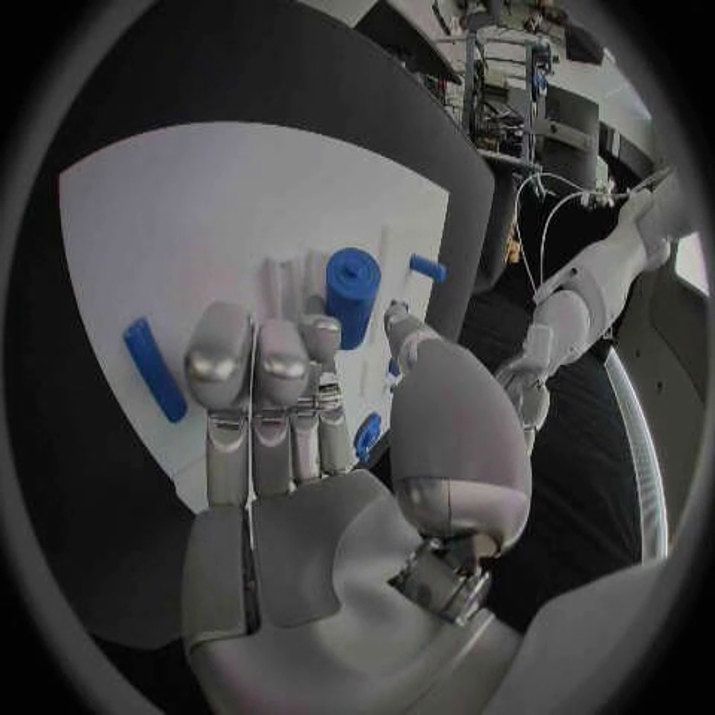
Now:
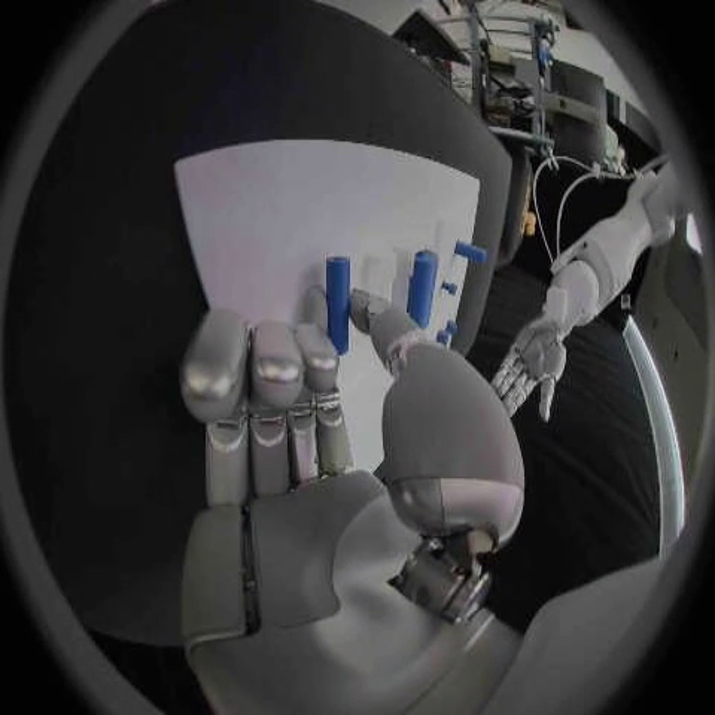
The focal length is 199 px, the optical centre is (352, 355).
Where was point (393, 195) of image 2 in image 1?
[300, 189]
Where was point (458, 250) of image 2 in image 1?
[414, 266]
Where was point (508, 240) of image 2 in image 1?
[490, 265]
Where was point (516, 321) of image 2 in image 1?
[495, 348]
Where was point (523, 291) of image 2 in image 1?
[504, 318]
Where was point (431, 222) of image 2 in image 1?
[370, 228]
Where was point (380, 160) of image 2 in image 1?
[277, 144]
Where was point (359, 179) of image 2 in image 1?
[240, 170]
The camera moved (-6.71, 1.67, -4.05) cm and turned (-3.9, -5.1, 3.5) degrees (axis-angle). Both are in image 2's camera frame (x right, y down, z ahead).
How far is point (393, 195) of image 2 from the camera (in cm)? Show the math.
Match in image 1: (300, 189)
Lens distortion: too large to triangulate
Depth by eye ≈ 15.1 cm
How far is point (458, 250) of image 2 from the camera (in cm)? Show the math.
Match in image 1: (414, 266)
Lens distortion: too large to triangulate
Depth by eye ≈ 24.9 cm
